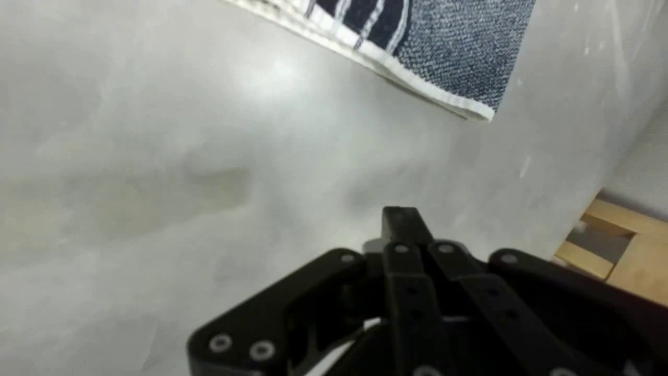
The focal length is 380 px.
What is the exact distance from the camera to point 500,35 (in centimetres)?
29.5

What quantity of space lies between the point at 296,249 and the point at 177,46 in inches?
5.68

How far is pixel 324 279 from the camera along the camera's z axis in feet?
0.357

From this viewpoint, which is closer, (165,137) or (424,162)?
(165,137)

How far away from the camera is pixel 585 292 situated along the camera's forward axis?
0.103m

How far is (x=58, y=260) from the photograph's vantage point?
18.4cm

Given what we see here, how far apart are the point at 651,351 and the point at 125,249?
0.212 meters

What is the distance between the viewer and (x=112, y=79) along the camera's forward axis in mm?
172

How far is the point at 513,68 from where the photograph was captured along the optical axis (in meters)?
0.326

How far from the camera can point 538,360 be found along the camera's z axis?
0.073 m

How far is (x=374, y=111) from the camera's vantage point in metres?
0.258

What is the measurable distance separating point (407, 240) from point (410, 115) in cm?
16.3

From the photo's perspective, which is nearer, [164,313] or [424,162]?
[164,313]

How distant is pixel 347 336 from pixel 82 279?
14.9cm

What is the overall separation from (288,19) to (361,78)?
0.060 m

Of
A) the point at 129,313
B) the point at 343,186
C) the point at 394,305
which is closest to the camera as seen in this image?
the point at 394,305

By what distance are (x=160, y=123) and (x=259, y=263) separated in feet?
0.352

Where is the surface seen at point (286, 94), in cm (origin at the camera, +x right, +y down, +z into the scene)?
(-2.7, -5.5, 22.0)

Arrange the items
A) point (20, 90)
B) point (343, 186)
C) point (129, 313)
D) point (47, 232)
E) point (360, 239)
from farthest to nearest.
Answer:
point (360, 239), point (343, 186), point (129, 313), point (47, 232), point (20, 90)

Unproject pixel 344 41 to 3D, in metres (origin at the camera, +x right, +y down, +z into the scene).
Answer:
(0.006, -0.085, 0.218)

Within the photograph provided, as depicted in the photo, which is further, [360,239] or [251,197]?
[360,239]

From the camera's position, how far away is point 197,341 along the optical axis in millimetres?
86

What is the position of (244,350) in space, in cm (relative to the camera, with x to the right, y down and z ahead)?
(-2.0, 3.5, 8.4)
